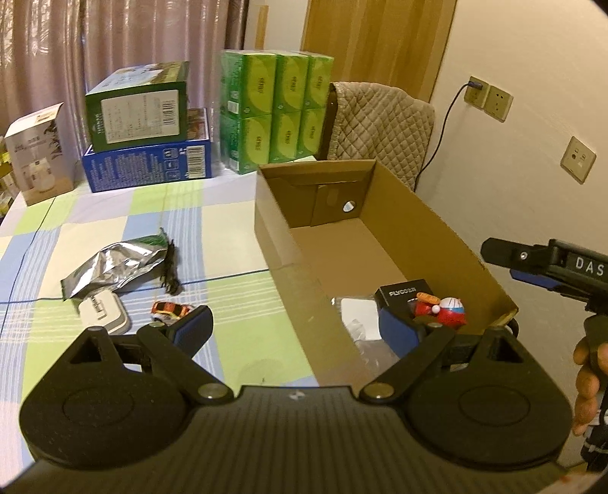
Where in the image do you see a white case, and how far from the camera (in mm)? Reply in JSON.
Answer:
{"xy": [103, 310], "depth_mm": 293}

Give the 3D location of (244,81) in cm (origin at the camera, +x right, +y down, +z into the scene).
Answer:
(-9.8, -30.4, 47.2)

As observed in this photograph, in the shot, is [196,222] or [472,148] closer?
[196,222]

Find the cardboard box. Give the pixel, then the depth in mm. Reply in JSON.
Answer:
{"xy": [437, 224], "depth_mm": 363}

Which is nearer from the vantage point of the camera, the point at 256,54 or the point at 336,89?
the point at 256,54

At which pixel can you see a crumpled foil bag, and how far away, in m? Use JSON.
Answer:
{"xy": [114, 266], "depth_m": 0.343}

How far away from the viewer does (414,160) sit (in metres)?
0.90

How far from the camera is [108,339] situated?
0.247 feet

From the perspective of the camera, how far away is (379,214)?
48.6cm

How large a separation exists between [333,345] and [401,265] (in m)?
0.26

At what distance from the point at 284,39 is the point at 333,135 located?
338mm

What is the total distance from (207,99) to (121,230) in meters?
1.16

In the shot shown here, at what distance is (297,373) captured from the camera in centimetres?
31.1

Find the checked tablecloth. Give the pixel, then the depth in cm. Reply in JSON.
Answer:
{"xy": [243, 304], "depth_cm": 37.4}

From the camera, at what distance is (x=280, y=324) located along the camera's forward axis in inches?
14.18

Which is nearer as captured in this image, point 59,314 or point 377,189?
point 59,314

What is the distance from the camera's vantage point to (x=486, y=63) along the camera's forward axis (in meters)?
0.58

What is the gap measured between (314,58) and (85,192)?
57.8cm

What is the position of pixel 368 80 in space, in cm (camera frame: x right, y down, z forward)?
(20.9, -47.4, 72.4)

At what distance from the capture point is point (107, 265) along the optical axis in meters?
0.34

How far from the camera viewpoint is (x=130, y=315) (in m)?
0.33
